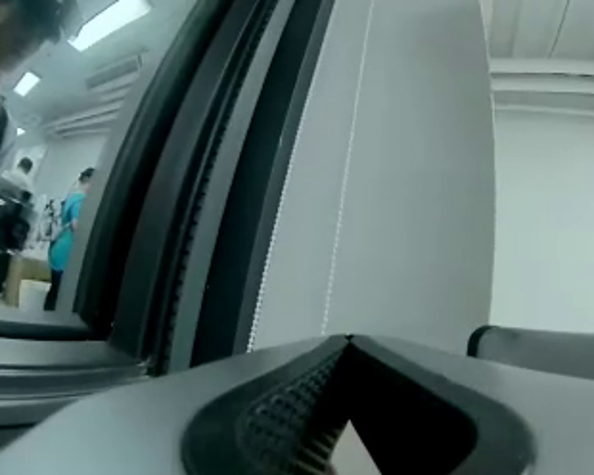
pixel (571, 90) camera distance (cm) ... 110.9
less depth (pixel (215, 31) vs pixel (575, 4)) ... pixel (215, 31)
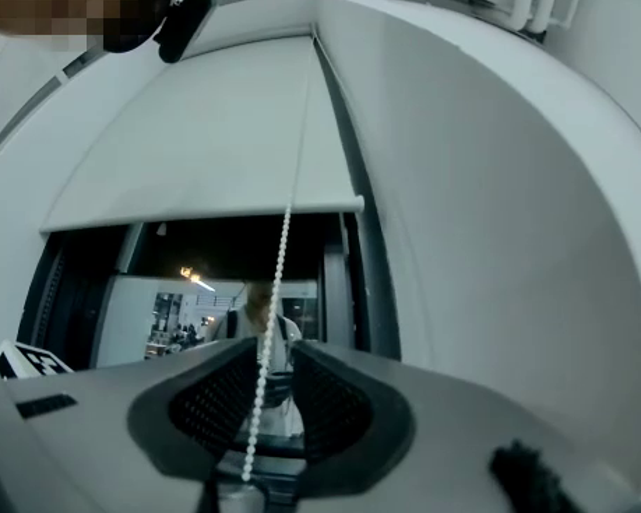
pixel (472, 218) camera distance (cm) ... 12.1
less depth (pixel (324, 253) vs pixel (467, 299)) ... pixel (467, 299)
